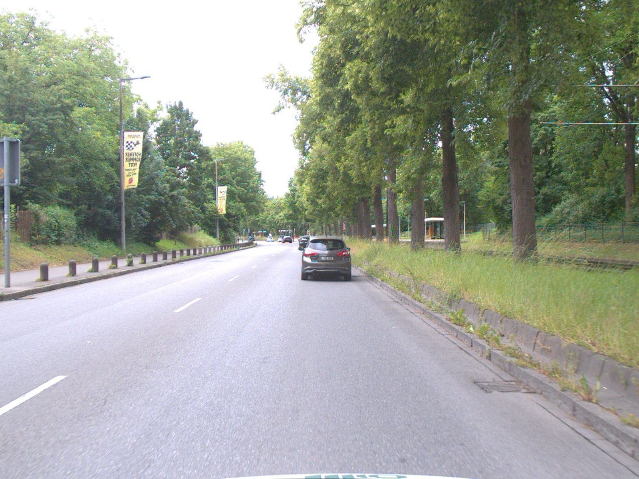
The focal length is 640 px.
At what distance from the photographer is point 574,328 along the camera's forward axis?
288 inches

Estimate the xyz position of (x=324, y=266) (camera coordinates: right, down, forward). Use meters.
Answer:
(0.18, 0.84, 21.59)

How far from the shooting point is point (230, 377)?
703 cm

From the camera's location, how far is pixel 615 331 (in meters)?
6.46

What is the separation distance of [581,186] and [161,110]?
41.1 meters

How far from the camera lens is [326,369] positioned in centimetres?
751

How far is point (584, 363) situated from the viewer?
6642 millimetres

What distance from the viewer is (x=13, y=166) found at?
60.0 feet

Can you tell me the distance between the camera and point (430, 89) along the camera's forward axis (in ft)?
59.9

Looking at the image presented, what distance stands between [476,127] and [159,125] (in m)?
48.0

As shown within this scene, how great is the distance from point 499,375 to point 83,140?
3539 cm

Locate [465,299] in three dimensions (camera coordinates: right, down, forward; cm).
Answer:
(266, 105, 1177)

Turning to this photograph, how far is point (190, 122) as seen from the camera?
6721 centimetres

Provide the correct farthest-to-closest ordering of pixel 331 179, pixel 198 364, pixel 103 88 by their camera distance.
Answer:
pixel 331 179
pixel 103 88
pixel 198 364

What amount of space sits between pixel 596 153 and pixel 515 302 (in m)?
39.8

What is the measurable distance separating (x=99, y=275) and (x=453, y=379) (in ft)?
62.6

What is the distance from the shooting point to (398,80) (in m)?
14.1

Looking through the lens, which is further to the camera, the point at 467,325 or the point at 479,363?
the point at 467,325

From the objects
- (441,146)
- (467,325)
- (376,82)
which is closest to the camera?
(467,325)

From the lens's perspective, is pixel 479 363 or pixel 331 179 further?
pixel 331 179

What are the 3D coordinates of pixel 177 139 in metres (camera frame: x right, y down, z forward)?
(-14.05, -9.47, 64.02)

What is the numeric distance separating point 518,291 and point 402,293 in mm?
6615

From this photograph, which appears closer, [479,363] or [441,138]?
[479,363]
